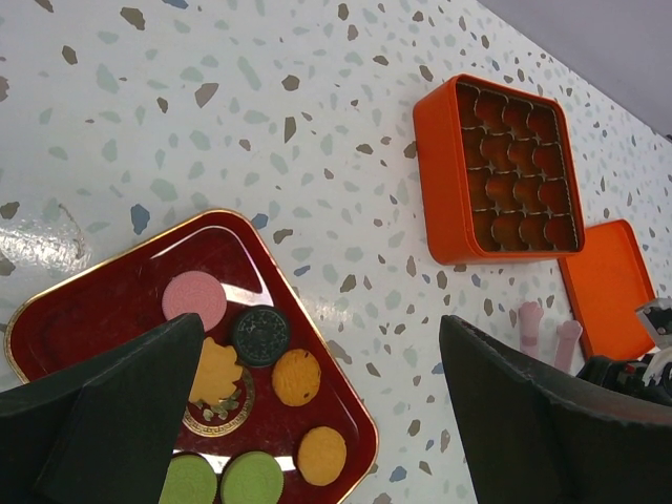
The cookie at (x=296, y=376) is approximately 3.9 cm in width.
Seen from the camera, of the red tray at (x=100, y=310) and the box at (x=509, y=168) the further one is the box.
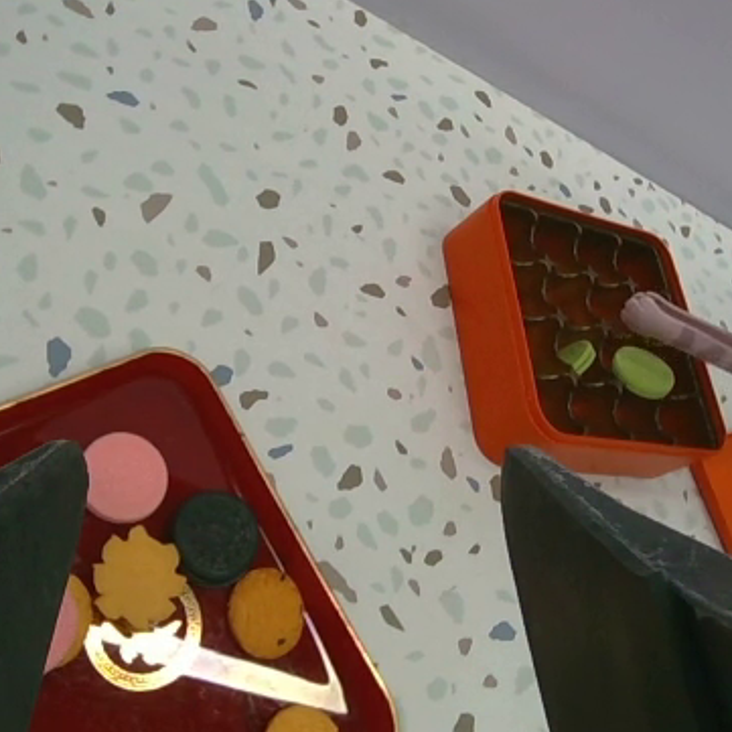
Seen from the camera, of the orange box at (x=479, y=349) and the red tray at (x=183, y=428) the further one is the orange box.
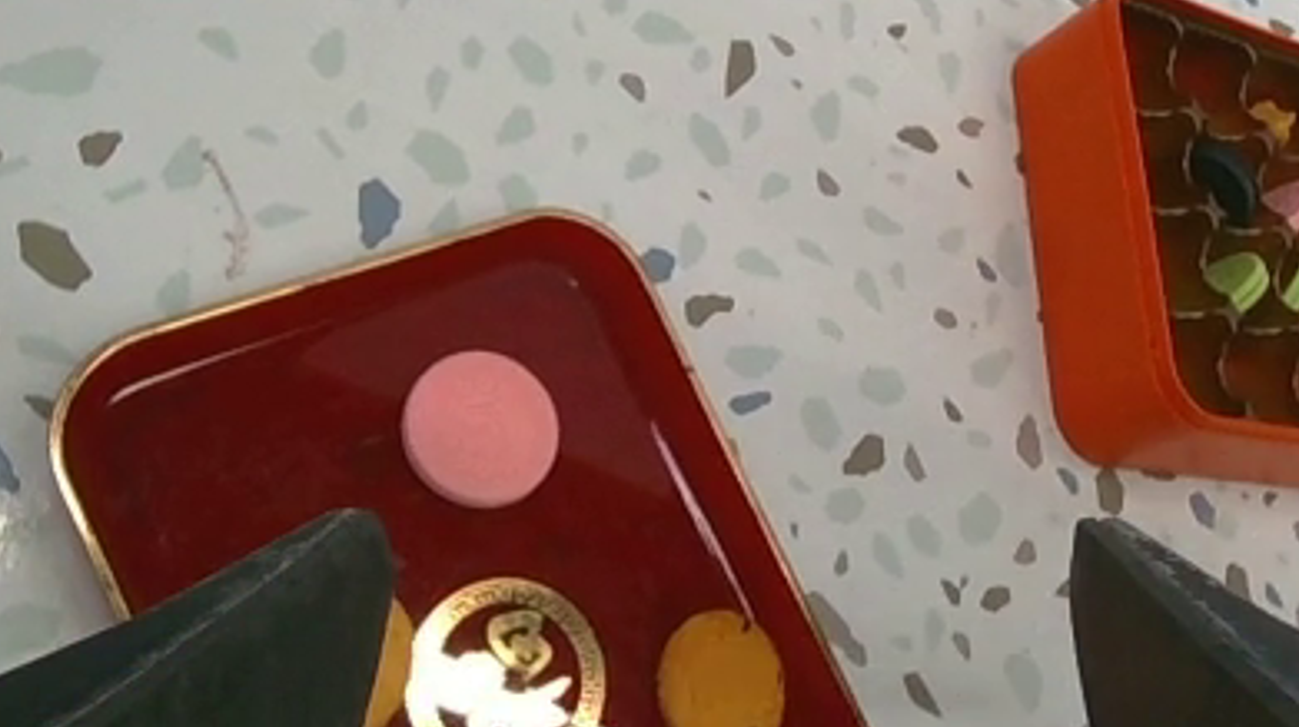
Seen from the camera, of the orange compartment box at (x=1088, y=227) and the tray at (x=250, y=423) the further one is the orange compartment box.
